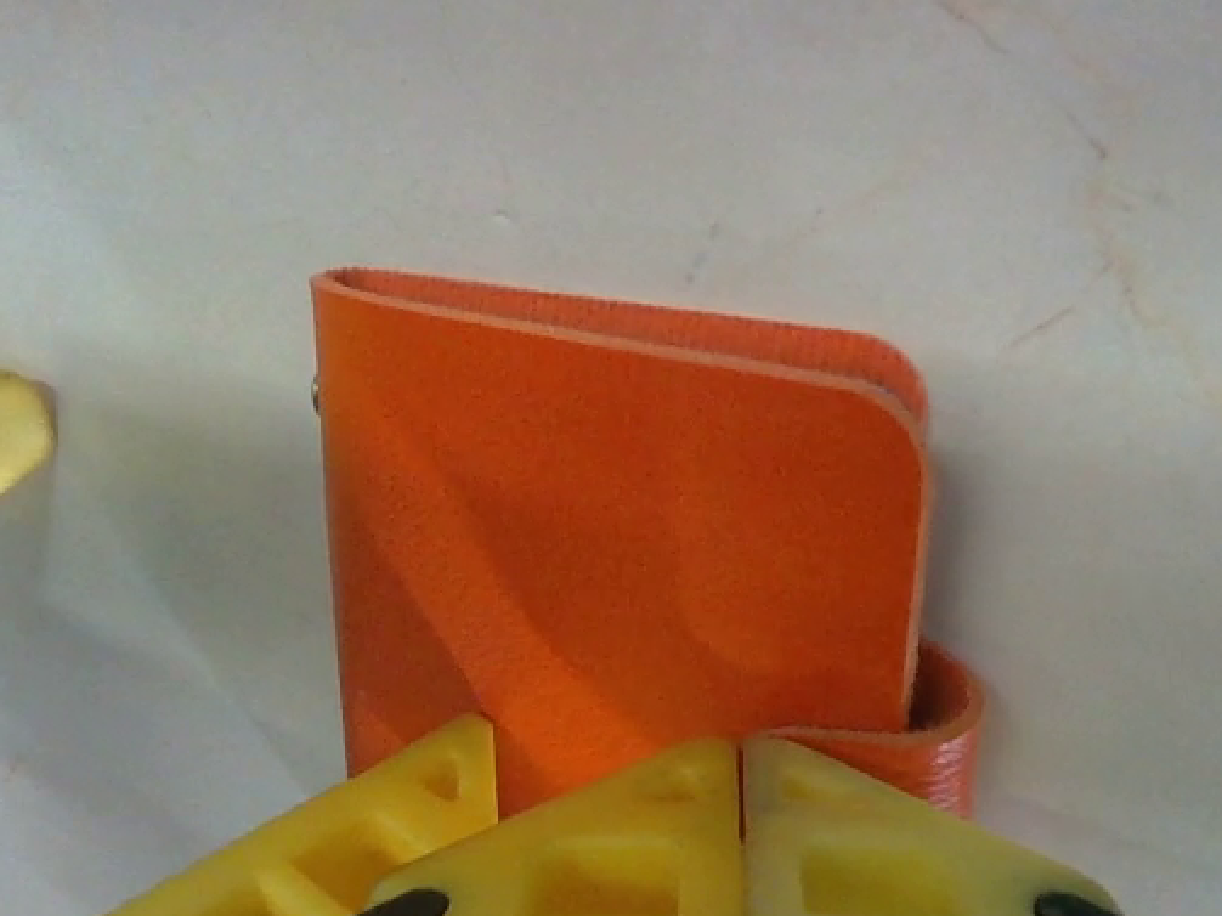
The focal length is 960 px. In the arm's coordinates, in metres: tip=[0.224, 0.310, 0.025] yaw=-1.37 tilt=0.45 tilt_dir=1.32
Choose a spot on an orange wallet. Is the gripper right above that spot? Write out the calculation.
Orange wallet: pixel (628, 530)
Spot straight below the gripper: (795, 715)
Gap right in the image ≈ -0.013 m
Gap up in the image ≈ 0.024 m
Image right, in the arm's axes = (cos(yaw), sin(yaw)) = (cos(-1.37), sin(-1.37)) = (0.199, -0.980)
Image up, in the arm's axes = (-sin(yaw), cos(yaw)) = (0.980, 0.199)
Move = gap right * image right + gap up * image up = -0.013 * (0.199, -0.980) + 0.024 * (0.980, 0.199) = (0.021, 0.018) m
Target = tip + move = (0.224, 0.310) + (0.021, 0.018) = (0.245, 0.328) m
Length of the move = sqrt(0.021^2 + 0.018^2) = 0.028 m
Lined up (within 0.02 m)? 0.028 >= 0.02, so no
